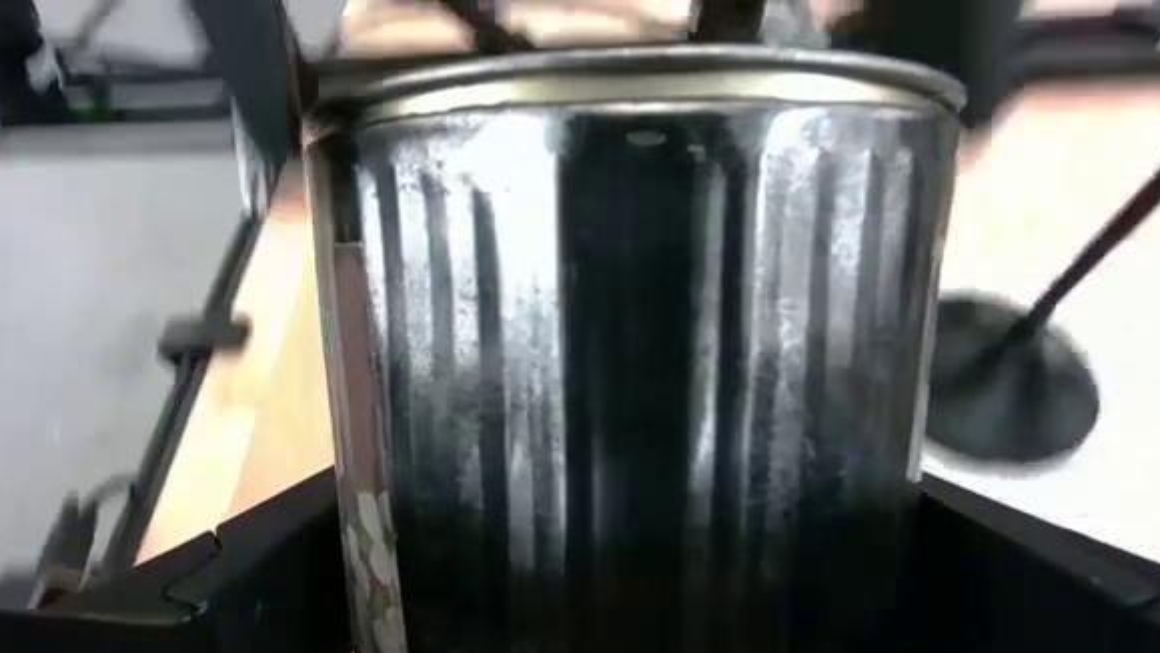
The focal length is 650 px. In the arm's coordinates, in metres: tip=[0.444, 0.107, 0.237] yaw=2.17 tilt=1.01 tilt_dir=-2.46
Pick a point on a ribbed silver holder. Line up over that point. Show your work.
Ribbed silver holder: at (634, 361)
Spot straight below the gripper: (609, 474)
Gap right in the image ≈ 0.005 m
Gap up in the image ≈ -0.014 m (as if seen from straight overhead; perspective puts the point's pixel above the landing spot)
Image right, in the arm's axes = (cos(yaw), sin(yaw)) = (cos(2.17), sin(2.17)) = (-0.564, 0.826)
Image up, in the arm's axes = (-sin(yaw), cos(yaw)) = (-0.826, -0.564)
Move = gap right × image right + gap up × image up = 0.005 × (-0.564, 0.826) + (-0.014) × (-0.826, -0.564) = (0.009, 0.012) m
Goal = tip + move = (0.444, 0.107) + (0.009, 0.012) = (0.453, 0.119) m
Distance to move = √(0.009² + 0.012²) = 0.015 m
Lined up before the move (within 0.02 m)? 0.015 < 0.02, so yes
